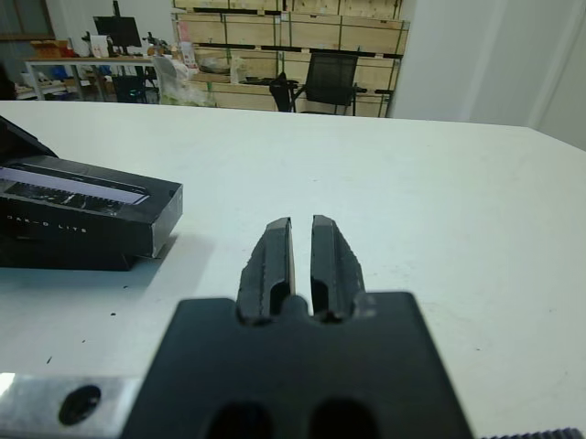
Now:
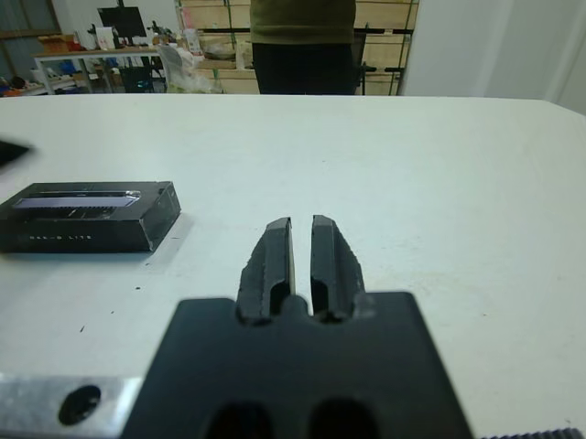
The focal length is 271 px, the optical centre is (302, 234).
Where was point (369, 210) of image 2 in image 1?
[362, 234]
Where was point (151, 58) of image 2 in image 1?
[145, 68]
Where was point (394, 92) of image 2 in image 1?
[383, 113]
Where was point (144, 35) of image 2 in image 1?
[139, 45]
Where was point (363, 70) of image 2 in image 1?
[354, 91]
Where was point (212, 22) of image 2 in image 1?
[208, 37]
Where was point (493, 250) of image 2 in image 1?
[484, 278]
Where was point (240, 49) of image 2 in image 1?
[235, 64]
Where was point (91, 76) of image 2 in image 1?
[82, 82]
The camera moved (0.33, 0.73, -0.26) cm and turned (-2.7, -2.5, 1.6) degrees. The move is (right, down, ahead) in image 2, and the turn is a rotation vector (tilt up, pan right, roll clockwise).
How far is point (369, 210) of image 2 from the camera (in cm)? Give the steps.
Same point in image 1: (362, 234)
Lens distortion: small
Corrected for the turn = (362, 234) rotated by (2.7, 2.5, -1.6) degrees = (374, 219)
Shift in y = 219 - 210 = 9 px, too small to triangulate
Depth ≈ 22.2 cm
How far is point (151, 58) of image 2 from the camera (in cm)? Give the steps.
Same point in image 1: (145, 68)
Lens distortion: small
Corrected for the turn = (145, 68) rotated by (2.7, 2.5, -1.6) degrees = (151, 59)
Shift in y = 59 - 58 = 1 px, too small to triangulate
Depth ≈ 320.4 cm
